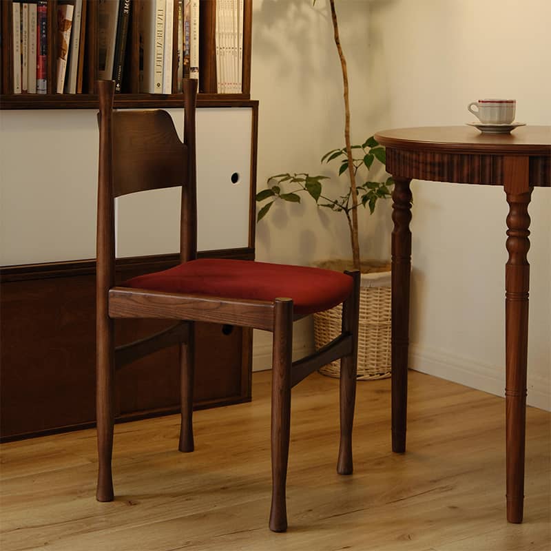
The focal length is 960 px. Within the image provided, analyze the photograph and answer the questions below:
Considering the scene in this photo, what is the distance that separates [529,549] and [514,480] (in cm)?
14

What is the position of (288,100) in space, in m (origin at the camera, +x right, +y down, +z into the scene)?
(0.04, -0.55, 3.02)

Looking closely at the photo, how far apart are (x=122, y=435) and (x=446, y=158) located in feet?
3.65

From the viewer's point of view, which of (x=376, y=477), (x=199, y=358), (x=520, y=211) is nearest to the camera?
(x=520, y=211)

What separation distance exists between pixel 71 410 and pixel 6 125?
28.9 inches

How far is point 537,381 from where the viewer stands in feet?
8.82

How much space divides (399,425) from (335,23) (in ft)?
4.16

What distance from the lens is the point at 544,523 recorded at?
6.33ft

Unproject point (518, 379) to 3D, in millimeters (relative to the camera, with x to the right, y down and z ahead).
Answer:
(476, 205, 1886)

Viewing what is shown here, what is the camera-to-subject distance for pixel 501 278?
279 cm

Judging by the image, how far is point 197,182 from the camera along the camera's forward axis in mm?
2562

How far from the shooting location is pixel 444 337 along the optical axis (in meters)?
3.01

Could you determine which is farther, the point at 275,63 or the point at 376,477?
the point at 275,63

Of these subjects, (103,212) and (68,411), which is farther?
(68,411)

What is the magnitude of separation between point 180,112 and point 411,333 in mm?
1104

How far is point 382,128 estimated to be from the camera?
315 cm

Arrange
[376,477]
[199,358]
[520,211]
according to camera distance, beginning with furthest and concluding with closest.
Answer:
[199,358] > [376,477] > [520,211]

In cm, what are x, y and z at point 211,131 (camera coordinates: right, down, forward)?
(-17, -38, 255)

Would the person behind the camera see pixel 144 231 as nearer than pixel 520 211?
No

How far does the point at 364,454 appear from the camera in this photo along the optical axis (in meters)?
2.31

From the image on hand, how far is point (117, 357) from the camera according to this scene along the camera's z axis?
2027mm

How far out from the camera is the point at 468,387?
2898 millimetres

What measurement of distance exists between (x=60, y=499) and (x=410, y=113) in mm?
1659
